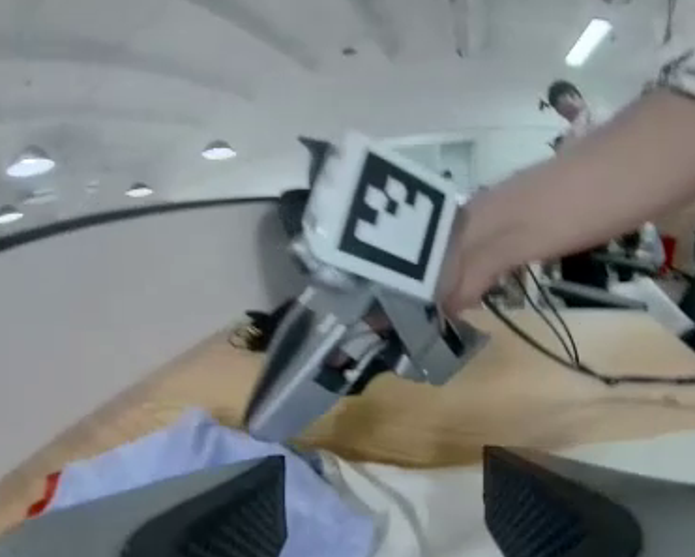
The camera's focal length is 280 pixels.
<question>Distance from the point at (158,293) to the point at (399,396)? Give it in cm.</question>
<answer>I get 41.4 cm.</answer>
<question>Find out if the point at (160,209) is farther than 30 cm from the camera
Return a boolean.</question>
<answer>True</answer>
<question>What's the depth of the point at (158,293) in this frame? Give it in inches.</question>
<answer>Its depth is about 17.1 in.</answer>
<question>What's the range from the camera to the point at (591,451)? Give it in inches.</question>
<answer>I'd estimate 5.8 in.</answer>
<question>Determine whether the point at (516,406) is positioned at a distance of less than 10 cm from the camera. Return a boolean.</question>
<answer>False</answer>
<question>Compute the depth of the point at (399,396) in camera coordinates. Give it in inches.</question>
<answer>I'd estimate 11.0 in.</answer>
